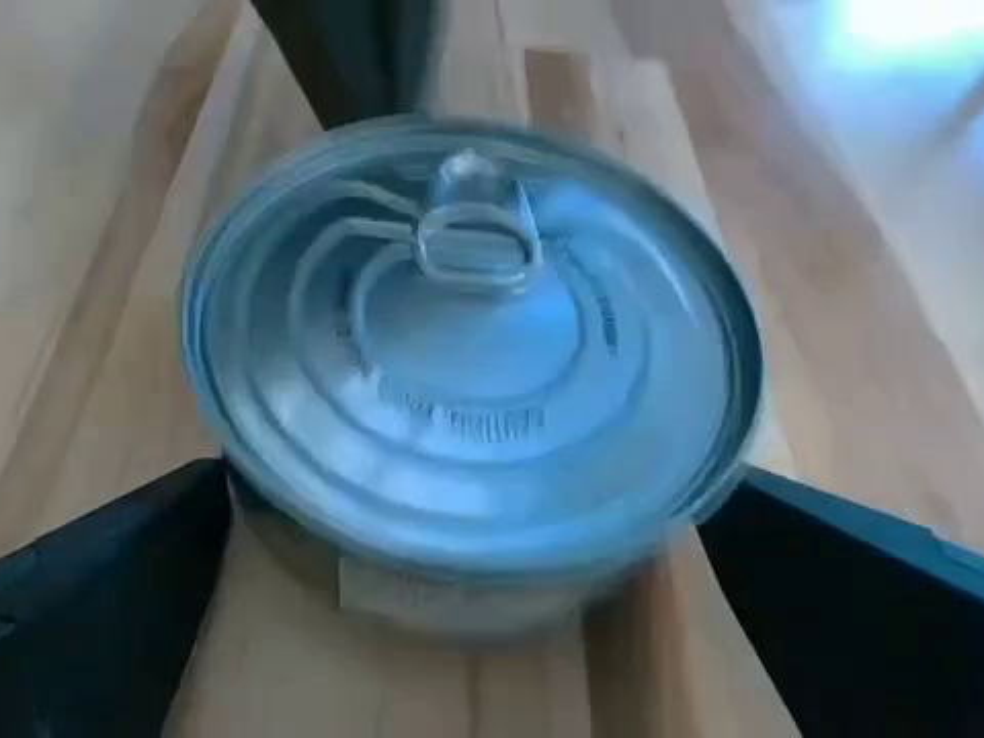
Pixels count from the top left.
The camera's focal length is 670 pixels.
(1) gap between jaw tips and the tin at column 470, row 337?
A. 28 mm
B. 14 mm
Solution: A.
